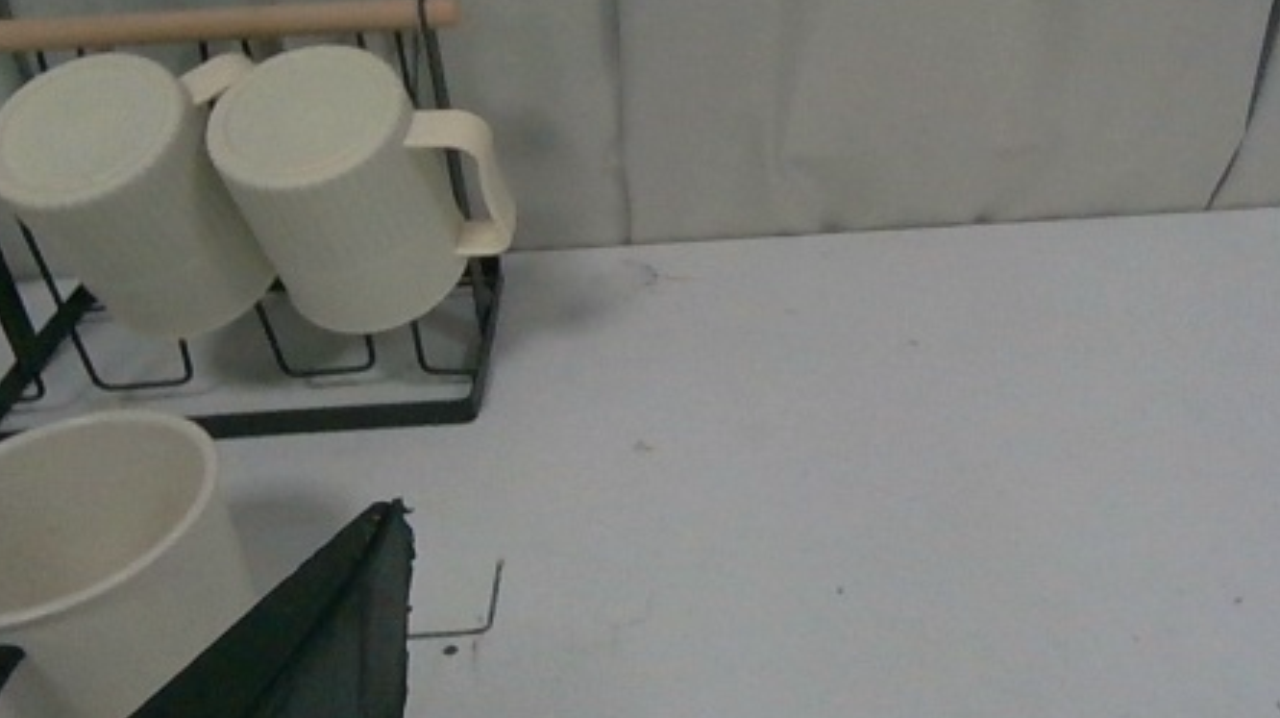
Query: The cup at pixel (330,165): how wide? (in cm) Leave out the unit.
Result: 9.4
